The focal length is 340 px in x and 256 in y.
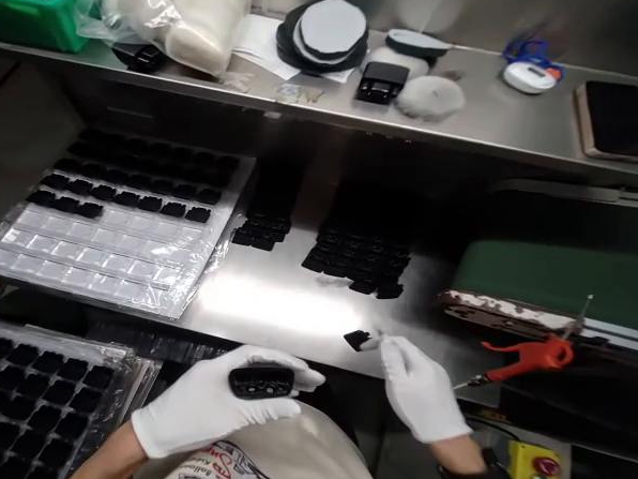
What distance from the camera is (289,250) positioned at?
2.594 ft

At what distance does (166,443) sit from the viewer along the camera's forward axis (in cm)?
21.9

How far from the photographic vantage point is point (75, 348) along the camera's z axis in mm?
602

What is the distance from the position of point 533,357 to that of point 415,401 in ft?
1.034

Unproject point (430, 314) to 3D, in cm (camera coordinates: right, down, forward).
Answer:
(23.3, 22.2, 79.1)

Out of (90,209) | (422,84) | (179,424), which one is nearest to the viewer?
(179,424)

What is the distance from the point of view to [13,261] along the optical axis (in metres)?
0.583

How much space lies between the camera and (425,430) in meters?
0.351

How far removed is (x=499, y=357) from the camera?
2.534ft

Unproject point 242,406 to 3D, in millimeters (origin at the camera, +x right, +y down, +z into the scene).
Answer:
(-60, 177, 244)

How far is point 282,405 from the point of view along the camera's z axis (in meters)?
0.249

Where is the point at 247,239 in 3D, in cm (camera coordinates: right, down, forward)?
(-16.6, -0.2, 75.3)

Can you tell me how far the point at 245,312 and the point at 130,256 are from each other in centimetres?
29.7

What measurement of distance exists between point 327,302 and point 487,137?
46.1 centimetres

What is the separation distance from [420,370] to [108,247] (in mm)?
651

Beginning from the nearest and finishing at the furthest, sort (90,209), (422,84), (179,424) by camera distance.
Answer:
(179,424) → (422,84) → (90,209)

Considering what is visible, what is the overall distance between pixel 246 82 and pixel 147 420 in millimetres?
509

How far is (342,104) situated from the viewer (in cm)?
47.1

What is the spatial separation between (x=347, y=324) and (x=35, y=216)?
2.512 feet

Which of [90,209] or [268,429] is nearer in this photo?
[268,429]

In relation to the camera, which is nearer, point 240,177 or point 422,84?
point 422,84

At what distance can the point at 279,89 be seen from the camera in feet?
1.491

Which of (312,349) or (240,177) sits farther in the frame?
(240,177)
